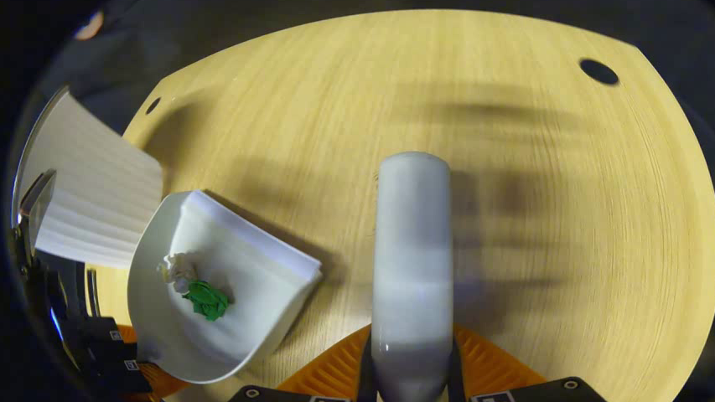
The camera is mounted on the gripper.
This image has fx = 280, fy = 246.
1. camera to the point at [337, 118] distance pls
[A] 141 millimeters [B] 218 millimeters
[B] 218 millimeters
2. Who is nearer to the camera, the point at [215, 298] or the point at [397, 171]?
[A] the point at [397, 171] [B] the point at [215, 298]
[A] the point at [397, 171]
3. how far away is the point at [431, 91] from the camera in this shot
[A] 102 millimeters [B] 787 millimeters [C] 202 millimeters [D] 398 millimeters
[C] 202 millimeters
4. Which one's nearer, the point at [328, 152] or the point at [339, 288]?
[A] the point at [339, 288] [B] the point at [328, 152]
[A] the point at [339, 288]
